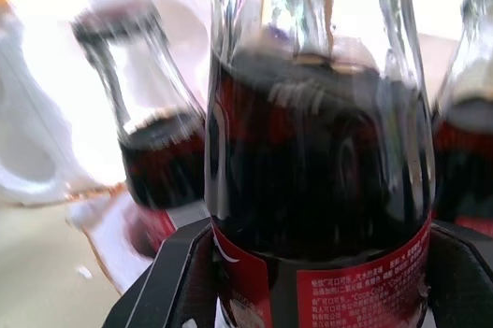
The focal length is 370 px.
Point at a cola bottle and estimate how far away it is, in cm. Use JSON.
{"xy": [319, 157], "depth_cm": 6.3}
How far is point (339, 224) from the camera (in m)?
0.064
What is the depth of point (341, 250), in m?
0.065
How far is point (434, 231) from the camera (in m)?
0.082
